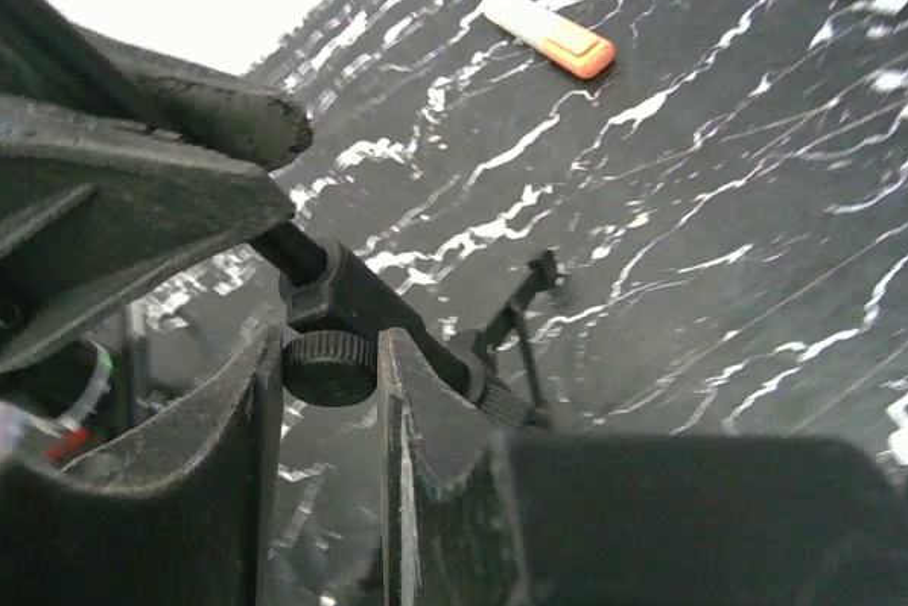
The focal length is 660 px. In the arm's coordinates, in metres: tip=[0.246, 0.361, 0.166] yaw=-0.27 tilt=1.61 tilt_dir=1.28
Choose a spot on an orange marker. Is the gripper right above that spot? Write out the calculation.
Orange marker: pixel (577, 49)
Going straight down, the gripper lands at: (331, 340)
Gap right in the image ≈ 0.065 m
Gap up in the image ≈ 0.239 m
Image right, in the arm's axes = (cos(yaw), sin(yaw)) = (cos(-0.27), sin(-0.27)) = (0.964, -0.267)
Image up, in the arm's axes = (-sin(yaw), cos(yaw)) = (0.267, 0.964)
Move = gap right × image right + gap up × image up = 0.065 × (0.964, -0.267) + 0.239 × (0.267, 0.964) = (0.126, 0.213) m
Target = tip + move = (0.246, 0.361) + (0.126, 0.213) = (0.372, 0.574) m
Distance to move = √(0.126² + 0.213²) = 0.247 m
Lined up (within 0.02 m)? 0.247 ≥ 0.02, so no
